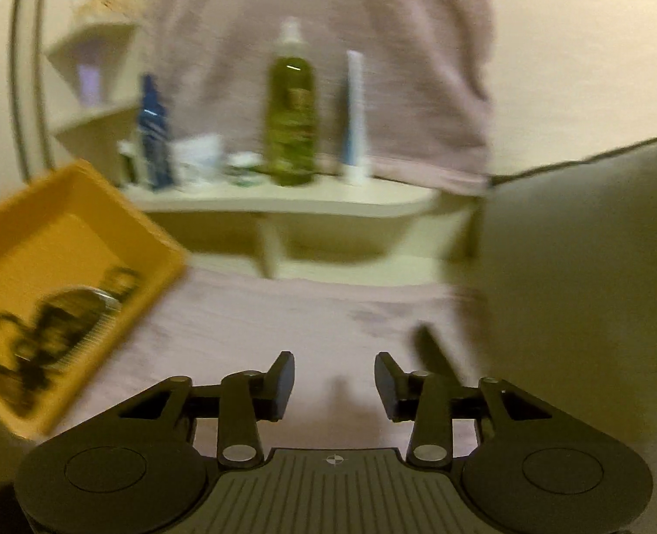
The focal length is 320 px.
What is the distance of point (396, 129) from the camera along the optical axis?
0.312 metres

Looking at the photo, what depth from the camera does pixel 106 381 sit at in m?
0.220

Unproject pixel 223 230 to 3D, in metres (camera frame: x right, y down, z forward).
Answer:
(-0.143, -0.051, 0.430)

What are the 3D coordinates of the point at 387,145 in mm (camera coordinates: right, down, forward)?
(62, -129, 324)

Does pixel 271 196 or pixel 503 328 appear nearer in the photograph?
pixel 503 328

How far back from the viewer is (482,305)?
0.290 metres

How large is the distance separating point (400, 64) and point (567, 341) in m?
0.283

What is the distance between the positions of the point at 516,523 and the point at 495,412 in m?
0.035

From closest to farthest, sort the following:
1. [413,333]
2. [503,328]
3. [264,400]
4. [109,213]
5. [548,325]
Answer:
1. [264,400]
2. [548,325]
3. [503,328]
4. [413,333]
5. [109,213]

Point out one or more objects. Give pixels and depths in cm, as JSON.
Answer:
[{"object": "orange tray", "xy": [131, 224], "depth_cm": 33.2}]

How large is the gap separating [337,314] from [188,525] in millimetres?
265

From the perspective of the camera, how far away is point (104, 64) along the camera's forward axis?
0.303 metres

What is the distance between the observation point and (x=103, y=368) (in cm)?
23.3

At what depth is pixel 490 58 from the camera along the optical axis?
25.1 centimetres

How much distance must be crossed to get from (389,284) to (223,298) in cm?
17.6

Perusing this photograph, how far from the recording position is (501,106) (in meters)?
0.299

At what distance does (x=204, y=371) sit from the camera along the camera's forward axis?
0.787ft
